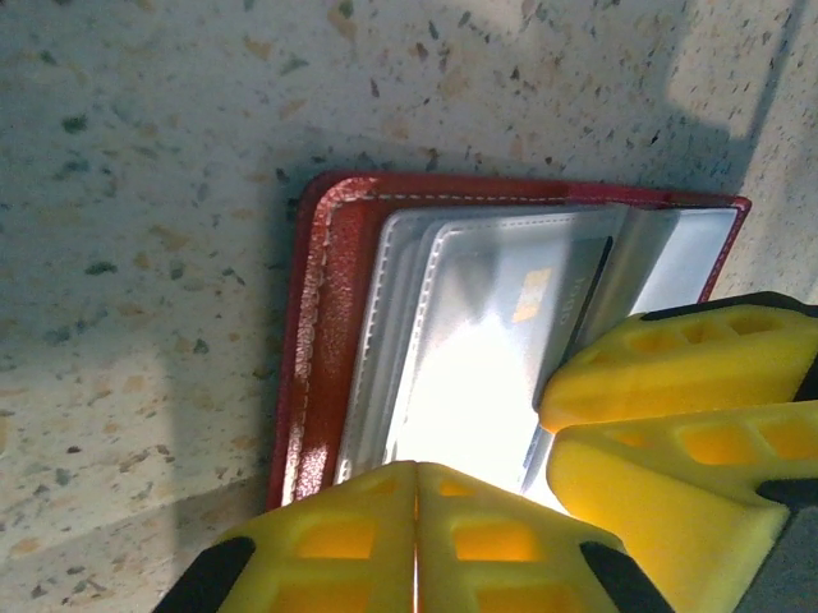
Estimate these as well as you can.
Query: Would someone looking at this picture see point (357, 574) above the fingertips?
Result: No
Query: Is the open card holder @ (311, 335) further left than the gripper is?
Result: Yes
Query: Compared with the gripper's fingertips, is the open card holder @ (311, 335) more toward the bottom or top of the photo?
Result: Top
